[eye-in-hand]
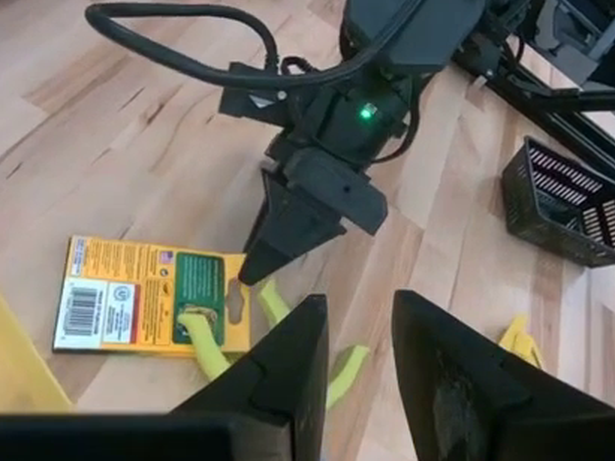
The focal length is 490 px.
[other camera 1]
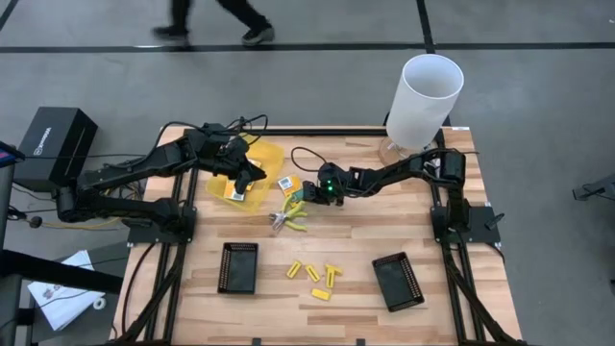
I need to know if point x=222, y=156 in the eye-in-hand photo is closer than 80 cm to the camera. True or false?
true
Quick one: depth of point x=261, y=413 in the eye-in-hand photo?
5.7 cm, roughly.
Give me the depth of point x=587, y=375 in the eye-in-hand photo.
About 47.6 cm.
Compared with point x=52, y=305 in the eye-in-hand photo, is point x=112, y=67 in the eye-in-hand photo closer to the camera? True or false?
false
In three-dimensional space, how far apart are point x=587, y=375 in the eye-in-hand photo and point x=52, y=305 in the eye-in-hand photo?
~48.1 cm
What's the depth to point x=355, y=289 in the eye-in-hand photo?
39.9 cm, roughly.
